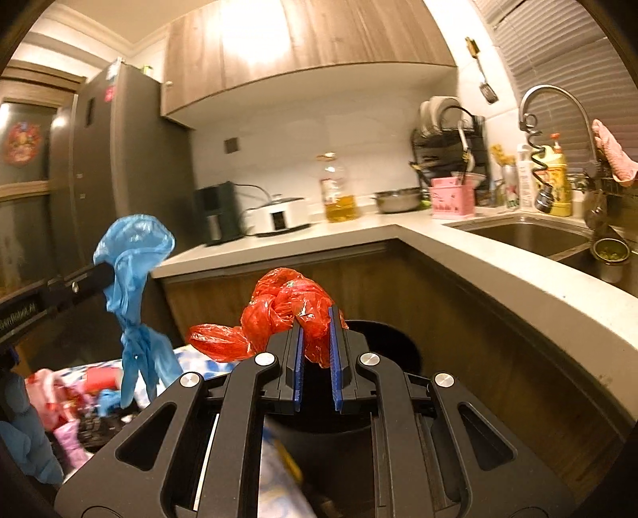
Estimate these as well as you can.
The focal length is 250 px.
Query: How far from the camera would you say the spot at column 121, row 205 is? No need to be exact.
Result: 70cm
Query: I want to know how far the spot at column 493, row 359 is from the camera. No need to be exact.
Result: 30cm
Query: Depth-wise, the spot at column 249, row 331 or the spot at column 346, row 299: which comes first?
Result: the spot at column 249, row 331
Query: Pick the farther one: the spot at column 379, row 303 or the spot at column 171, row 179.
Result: the spot at column 171, row 179
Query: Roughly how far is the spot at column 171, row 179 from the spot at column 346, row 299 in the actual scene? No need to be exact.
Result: 104cm
